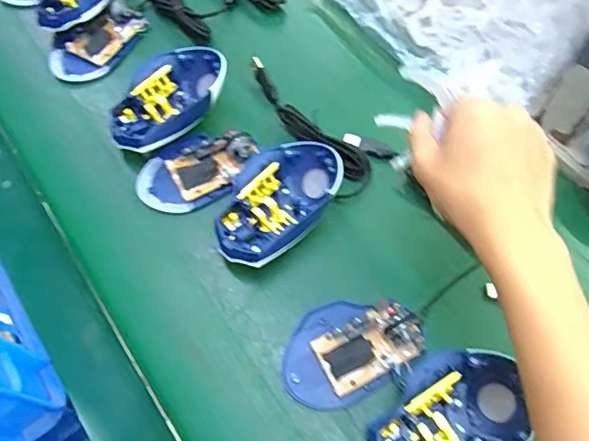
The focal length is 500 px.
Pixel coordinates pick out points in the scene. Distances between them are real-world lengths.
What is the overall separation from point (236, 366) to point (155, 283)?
3.79 inches

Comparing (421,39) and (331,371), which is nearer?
(331,371)

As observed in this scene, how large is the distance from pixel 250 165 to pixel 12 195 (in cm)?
21.8

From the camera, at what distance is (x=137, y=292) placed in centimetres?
40.9

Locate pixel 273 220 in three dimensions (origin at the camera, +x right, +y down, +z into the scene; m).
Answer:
(-0.017, 0.000, 0.422)

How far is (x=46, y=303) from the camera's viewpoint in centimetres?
40.7

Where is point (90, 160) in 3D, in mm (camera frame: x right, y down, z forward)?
(-188, -56, 466)

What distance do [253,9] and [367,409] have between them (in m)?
0.429

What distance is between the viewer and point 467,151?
0.314 meters

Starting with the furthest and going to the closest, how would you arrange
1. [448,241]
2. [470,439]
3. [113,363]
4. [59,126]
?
[59,126] > [448,241] > [113,363] > [470,439]

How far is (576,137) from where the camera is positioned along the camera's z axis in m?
0.460

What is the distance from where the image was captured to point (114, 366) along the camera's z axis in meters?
0.377

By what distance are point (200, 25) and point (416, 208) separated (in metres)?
0.298

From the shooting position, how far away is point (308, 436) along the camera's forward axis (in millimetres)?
359

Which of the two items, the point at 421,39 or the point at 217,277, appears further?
the point at 421,39

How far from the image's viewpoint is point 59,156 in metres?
0.471

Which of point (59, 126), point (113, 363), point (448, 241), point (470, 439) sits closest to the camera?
point (470, 439)

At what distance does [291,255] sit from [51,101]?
287 mm

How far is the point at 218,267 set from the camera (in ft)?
1.366

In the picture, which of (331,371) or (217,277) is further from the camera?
(217,277)

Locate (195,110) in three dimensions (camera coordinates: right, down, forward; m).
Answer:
(-0.088, -0.098, 0.446)

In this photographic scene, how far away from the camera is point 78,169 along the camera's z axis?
18.27 inches

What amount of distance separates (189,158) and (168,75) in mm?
88
